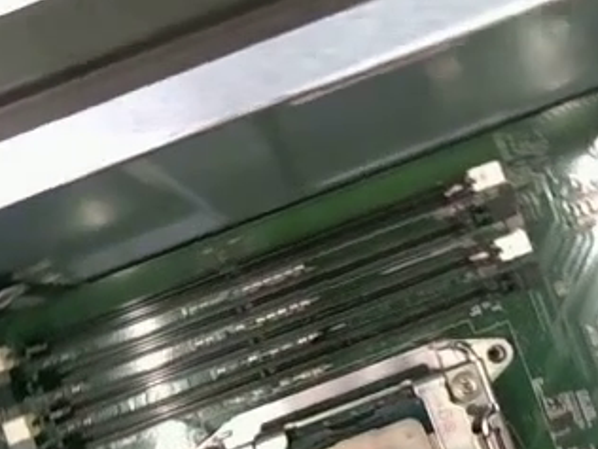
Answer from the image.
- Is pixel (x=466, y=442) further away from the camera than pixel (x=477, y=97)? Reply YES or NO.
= YES
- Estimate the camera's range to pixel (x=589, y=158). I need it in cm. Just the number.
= 22.4
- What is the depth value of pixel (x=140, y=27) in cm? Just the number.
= 7.8
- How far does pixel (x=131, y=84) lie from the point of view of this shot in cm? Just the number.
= 7.8
